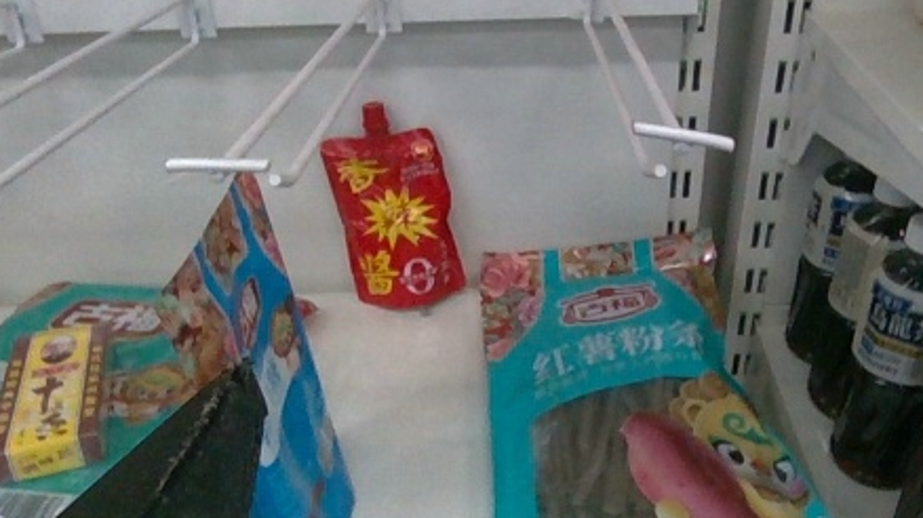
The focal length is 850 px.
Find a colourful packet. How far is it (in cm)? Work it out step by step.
Location: (386, 175)
Endpoints: (368, 104), (420, 306)
Apparent span = sqrt((420 - 368)**2 + (306 - 104)**2) = 209 px
Actual span ~ 17.5 cm
Depth = focal length * actual span / apparent span = 850 * 17.5 / 209 = 71.2 cm
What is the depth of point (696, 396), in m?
0.56
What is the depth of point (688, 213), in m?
0.74
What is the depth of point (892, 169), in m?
0.48
